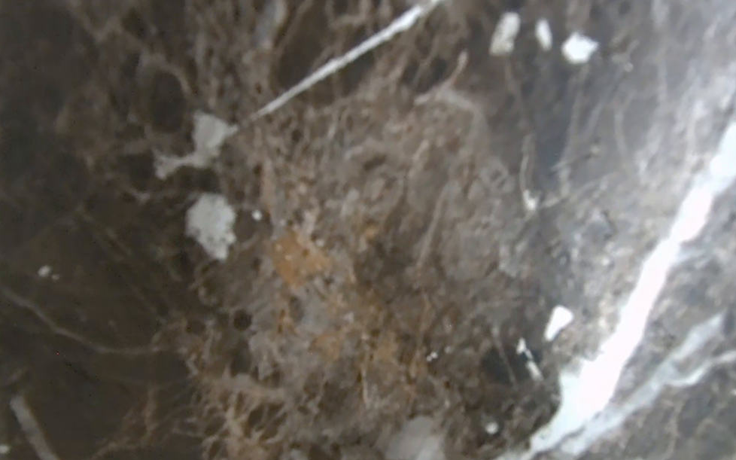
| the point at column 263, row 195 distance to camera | 3.2 inches |
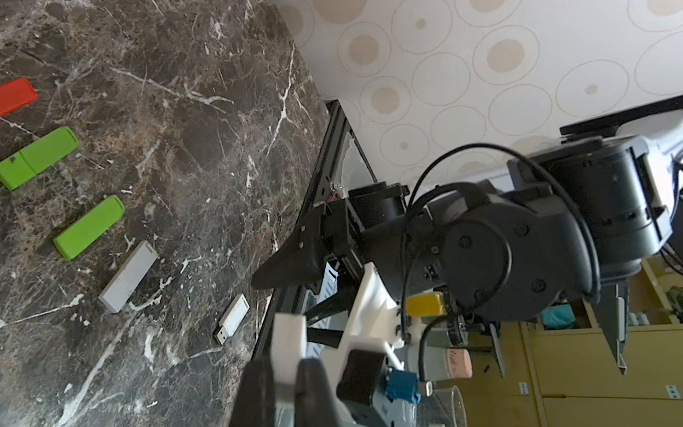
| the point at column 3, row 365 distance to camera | 8.2 inches |
